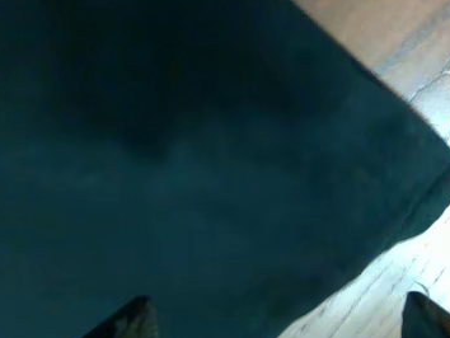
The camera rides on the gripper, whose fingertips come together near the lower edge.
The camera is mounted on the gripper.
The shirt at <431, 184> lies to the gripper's right.
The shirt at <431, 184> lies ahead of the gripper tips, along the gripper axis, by 5.1 cm.
